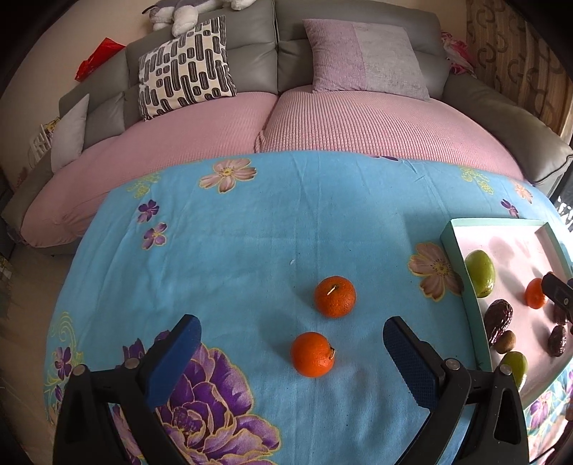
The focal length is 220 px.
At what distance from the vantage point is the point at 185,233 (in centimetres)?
25.1

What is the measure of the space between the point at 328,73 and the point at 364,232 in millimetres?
590

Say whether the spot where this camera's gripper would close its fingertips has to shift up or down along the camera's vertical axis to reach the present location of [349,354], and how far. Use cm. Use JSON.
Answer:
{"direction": "down", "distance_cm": 5.1}

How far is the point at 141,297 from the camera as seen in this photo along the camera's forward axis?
204 millimetres

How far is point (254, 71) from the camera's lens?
627 millimetres

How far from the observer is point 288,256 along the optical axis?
0.224 m

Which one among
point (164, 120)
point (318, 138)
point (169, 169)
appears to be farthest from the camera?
point (164, 120)

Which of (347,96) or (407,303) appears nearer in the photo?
(407,303)

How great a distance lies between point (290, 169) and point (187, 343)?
0.893 ft

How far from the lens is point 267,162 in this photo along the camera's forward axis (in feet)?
1.028

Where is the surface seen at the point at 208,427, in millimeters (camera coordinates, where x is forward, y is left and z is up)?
(132, 69, -147)

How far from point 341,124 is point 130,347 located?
19.87 inches

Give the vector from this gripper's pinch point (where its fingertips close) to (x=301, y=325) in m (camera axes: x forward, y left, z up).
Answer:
(0.053, -0.010, -0.029)

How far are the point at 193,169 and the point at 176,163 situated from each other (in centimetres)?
11.4

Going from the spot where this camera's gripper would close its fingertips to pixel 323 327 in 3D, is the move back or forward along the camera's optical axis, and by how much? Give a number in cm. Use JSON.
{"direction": "forward", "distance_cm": 5.0}

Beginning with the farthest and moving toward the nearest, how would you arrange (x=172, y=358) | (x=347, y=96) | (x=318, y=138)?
(x=347, y=96) → (x=318, y=138) → (x=172, y=358)

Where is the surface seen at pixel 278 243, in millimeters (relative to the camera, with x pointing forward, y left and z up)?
(233, 13, 9)

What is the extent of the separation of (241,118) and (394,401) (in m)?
0.618

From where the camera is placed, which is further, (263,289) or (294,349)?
(263,289)

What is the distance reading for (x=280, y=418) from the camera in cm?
13.7

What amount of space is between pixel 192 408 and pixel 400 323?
17.7cm

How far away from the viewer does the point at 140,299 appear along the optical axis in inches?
7.94

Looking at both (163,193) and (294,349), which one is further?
(163,193)

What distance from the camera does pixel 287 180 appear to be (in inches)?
11.39

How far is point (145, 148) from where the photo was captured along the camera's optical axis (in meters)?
0.442

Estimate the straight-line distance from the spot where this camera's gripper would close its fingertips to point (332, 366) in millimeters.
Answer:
74

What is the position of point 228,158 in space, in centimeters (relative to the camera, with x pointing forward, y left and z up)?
(33.2, 10.4, 15.7)
